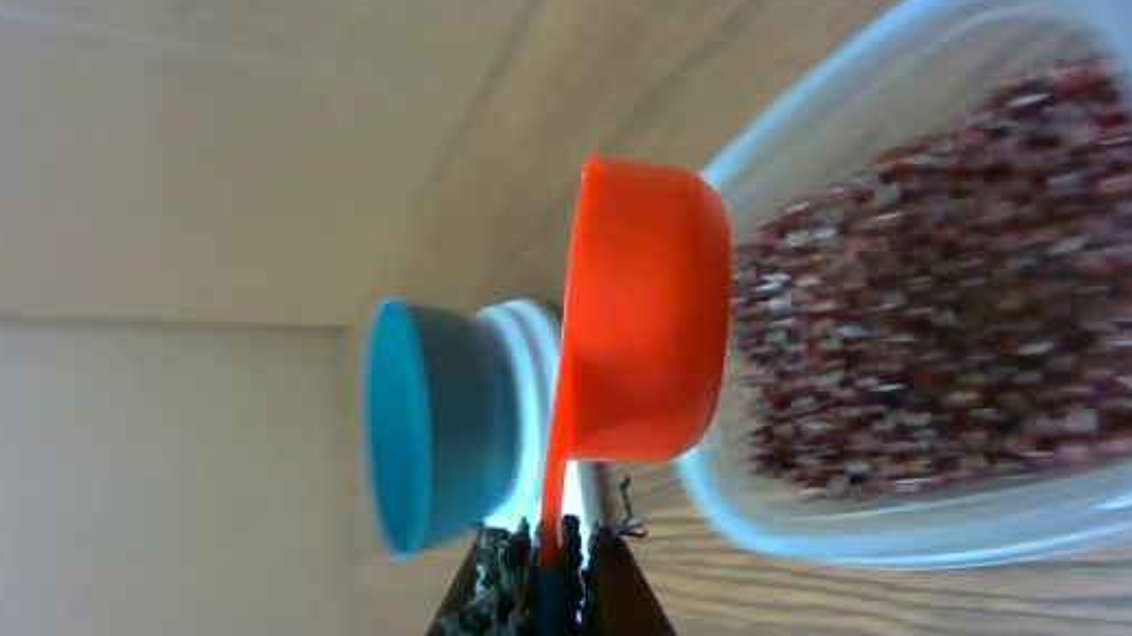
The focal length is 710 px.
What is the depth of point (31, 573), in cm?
93.5
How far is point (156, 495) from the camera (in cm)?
102.7
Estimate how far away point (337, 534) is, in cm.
114.3
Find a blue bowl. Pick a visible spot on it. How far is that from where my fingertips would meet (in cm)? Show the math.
Where the fingertips would meet: at (574, 570), depth ≈ 9.5 cm
Blue bowl: at (438, 403), depth ≈ 39.5 cm
Ahead = object depth − fingertip depth = 39.5 − 9.5 = 30.0 cm
Right of the fingertips ≈ -7.6 cm
Down from the fingertips ≈ 1.7 cm
Total distance = √(ahead² + right² + down²) = √(30.0² + (-7.6)² + 1.7²) = 31.0 cm
